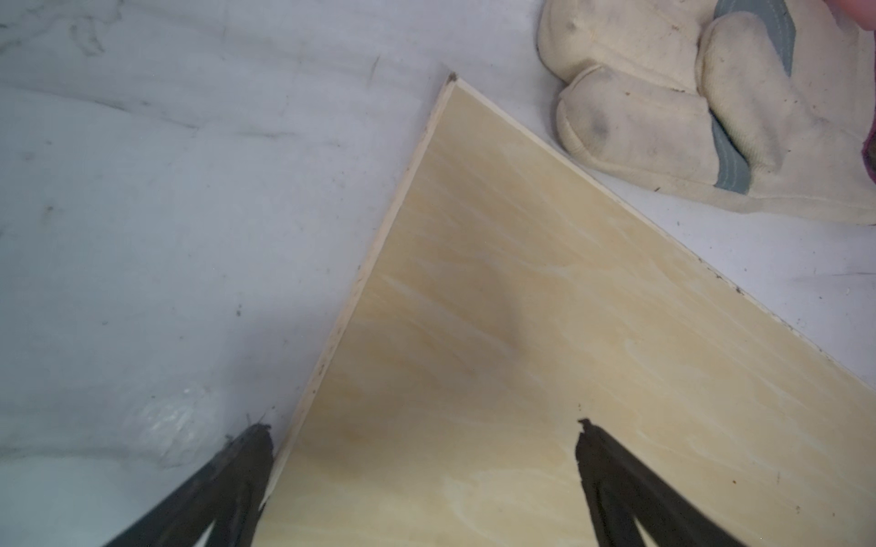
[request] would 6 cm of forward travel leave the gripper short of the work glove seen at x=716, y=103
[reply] Yes
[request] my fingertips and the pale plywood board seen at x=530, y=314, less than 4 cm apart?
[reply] No
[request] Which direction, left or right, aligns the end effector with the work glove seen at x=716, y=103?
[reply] right
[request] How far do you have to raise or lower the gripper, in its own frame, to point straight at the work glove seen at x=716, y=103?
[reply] Up: 8.8 cm
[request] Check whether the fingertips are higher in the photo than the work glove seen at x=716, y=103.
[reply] No
